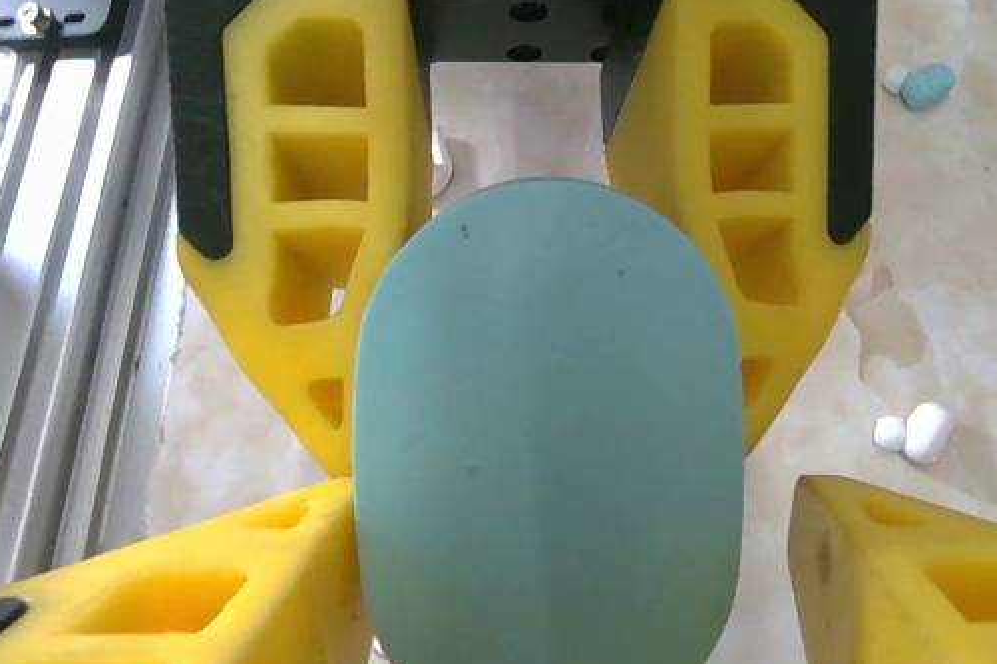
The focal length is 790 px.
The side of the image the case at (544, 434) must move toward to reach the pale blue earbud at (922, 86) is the right.
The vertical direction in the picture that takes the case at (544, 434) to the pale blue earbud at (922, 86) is up.
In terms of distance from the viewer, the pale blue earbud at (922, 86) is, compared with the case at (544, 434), farther.
